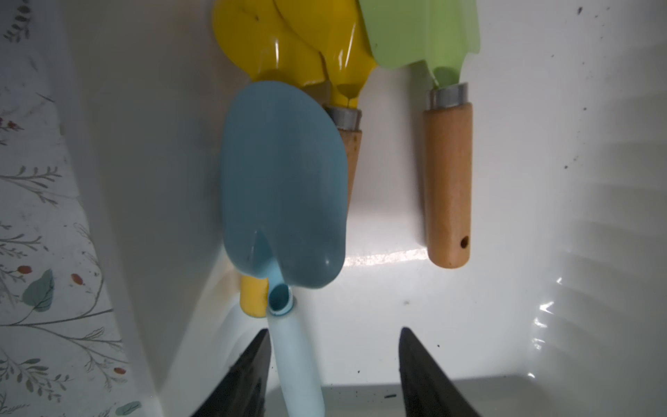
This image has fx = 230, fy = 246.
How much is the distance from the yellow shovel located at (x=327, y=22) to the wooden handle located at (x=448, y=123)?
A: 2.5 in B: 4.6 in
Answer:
A
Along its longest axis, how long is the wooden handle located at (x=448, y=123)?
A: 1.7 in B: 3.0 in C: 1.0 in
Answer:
B
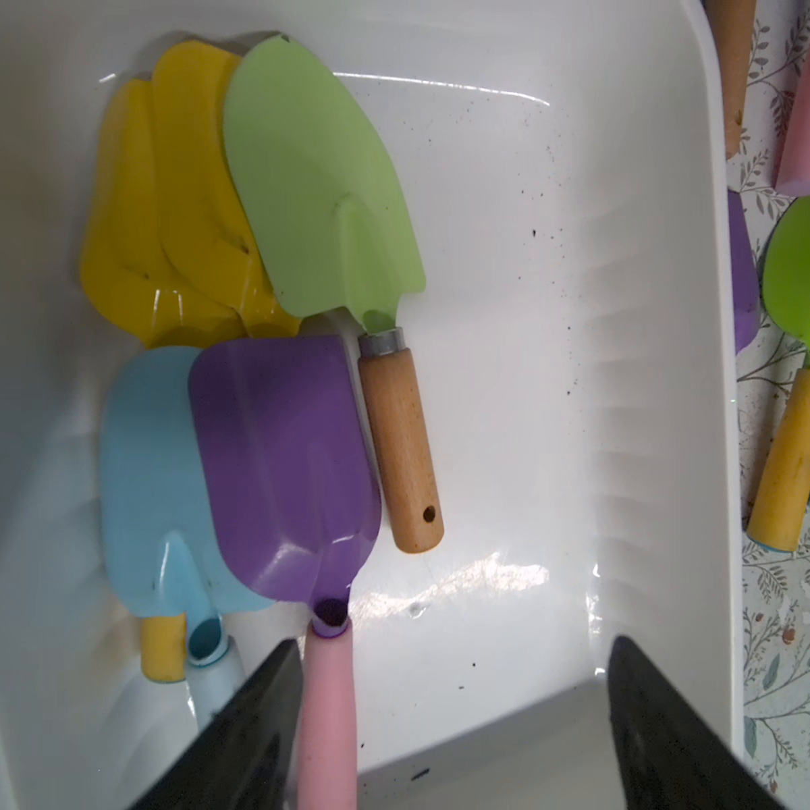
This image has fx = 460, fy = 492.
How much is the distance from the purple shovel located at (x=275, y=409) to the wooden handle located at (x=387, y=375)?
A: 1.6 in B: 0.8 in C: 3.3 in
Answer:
A
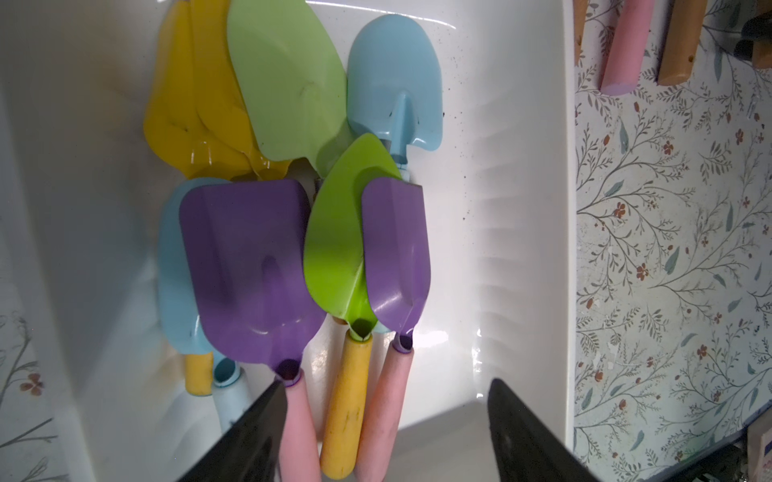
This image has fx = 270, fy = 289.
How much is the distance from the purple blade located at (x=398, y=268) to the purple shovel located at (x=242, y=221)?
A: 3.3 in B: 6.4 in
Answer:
A
